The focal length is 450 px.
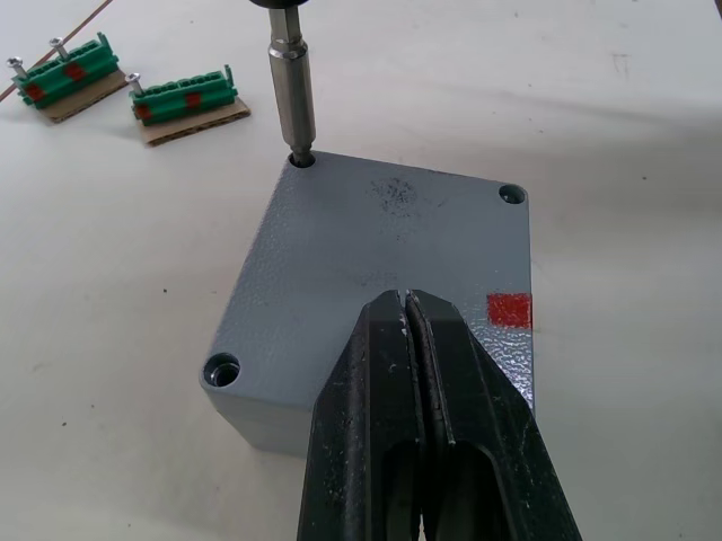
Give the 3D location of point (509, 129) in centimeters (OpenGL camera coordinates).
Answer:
(7.8, 7.4, -23.4)

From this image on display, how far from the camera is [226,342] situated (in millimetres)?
99

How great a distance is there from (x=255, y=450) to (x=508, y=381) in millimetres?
98

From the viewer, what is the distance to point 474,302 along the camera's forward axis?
106 mm

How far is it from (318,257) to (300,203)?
18 millimetres

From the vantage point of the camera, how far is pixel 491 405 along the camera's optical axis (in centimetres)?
6.2

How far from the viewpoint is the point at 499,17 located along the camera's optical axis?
0.29 meters

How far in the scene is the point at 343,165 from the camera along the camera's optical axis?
0.13 metres

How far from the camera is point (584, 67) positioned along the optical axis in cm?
27.0

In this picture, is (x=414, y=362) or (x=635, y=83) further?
(x=635, y=83)

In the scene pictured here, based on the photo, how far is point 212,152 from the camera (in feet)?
0.69

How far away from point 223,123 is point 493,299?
0.558ft

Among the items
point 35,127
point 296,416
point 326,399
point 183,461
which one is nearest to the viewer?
point 326,399

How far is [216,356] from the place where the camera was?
98mm

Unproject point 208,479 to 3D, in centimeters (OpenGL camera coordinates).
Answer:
(-4.7, -6.4, -13.4)

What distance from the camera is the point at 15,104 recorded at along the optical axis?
22.0cm

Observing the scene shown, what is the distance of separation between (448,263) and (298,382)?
0.05 m

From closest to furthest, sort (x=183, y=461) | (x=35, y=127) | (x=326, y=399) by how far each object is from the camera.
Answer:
(x=326, y=399) → (x=183, y=461) → (x=35, y=127)

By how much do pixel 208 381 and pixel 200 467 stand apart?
5.7 cm

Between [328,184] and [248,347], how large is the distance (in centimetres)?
5.2

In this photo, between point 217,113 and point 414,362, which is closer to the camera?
point 414,362

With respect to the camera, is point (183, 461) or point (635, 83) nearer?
point (183, 461)

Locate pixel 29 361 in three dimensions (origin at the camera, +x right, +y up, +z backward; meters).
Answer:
(-0.115, -0.032, -0.151)
